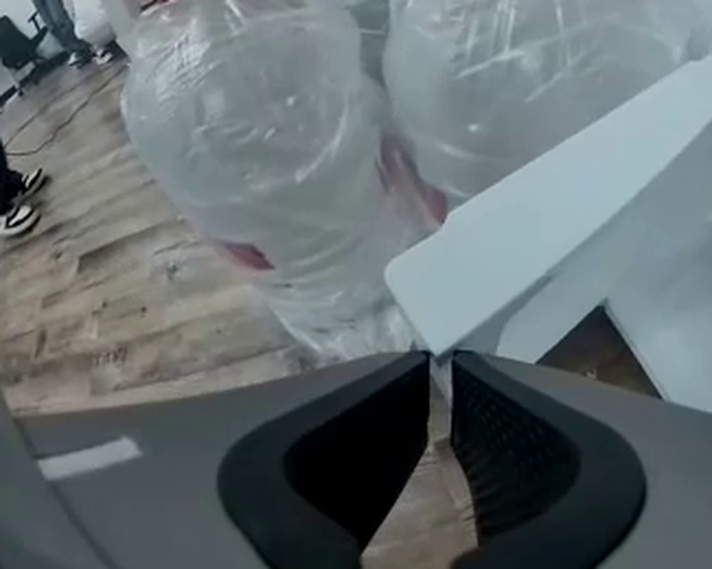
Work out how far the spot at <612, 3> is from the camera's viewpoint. about 0.121 meters
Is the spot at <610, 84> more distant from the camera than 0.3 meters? no
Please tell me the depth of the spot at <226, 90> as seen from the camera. about 0.222 meters
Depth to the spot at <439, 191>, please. about 0.304 meters
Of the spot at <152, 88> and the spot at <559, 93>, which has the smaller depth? the spot at <559, 93>
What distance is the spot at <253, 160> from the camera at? about 0.249 meters
